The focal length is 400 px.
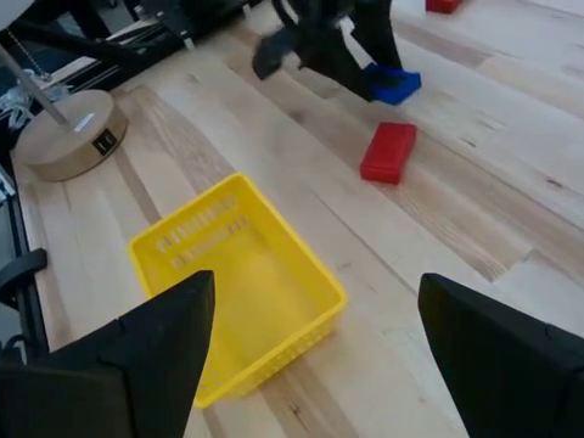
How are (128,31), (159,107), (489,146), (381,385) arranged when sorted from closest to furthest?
(381,385)
(489,146)
(159,107)
(128,31)

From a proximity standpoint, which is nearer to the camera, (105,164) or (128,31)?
(105,164)

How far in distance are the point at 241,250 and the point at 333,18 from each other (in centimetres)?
22.6

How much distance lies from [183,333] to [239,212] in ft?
0.90

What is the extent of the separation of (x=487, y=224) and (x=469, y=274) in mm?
48

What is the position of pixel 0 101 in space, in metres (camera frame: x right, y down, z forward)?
(-0.418, -0.168, 0.550)

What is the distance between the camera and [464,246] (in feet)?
1.01

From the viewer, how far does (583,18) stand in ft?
1.41

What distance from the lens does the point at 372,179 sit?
365mm

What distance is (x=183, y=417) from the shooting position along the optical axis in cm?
8.3

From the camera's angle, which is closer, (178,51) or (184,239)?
(184,239)

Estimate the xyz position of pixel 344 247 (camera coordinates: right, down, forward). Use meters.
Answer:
(0.044, 0.024, 0.334)

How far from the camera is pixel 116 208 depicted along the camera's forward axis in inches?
17.05

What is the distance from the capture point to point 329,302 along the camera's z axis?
0.28 metres

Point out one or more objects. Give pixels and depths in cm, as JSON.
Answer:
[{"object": "rod", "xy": [40, 95], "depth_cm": 46.6}, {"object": "red block", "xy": [388, 152], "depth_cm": 36.2}]

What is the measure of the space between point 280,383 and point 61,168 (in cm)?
37.8

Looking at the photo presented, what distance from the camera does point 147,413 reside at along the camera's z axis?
6.6cm

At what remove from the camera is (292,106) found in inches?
18.24
